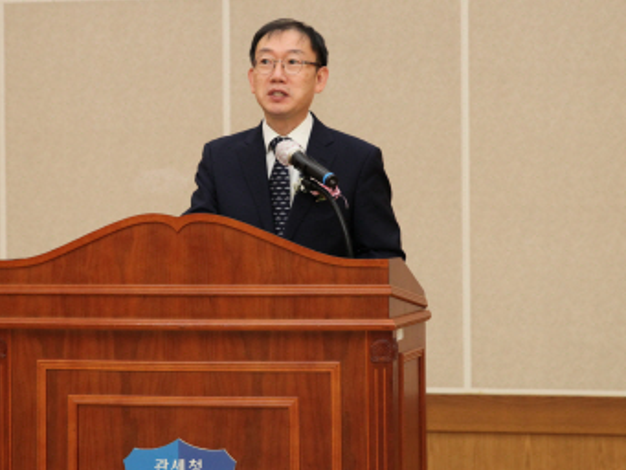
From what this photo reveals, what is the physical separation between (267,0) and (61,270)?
292cm

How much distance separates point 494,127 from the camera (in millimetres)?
4769

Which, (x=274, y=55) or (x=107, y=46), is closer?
(x=274, y=55)

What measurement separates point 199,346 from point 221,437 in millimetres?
166

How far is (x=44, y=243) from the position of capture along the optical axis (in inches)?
196

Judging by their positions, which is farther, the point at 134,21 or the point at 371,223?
the point at 134,21

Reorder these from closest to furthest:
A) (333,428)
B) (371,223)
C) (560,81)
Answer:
(333,428)
(371,223)
(560,81)

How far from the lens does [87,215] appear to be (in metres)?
4.95

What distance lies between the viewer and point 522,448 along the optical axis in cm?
479

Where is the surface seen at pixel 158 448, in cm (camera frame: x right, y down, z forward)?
(-27, 38, 205)

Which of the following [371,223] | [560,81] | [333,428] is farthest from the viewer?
[560,81]

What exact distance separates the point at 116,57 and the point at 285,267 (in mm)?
3074

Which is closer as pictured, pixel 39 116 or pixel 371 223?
pixel 371 223

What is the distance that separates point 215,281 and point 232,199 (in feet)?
1.74

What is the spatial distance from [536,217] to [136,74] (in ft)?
5.86

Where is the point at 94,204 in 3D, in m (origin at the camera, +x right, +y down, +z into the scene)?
(-0.94, -0.13, 4.94)

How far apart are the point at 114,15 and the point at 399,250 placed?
9.03 ft

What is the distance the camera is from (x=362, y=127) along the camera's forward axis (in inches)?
190

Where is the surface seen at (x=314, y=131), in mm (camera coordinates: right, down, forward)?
(4, -240, 2674)

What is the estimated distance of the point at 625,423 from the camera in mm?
4704

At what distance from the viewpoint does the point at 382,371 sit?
80.4 inches

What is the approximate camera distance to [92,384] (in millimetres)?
2080

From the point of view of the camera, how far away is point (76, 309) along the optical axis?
2.10 m
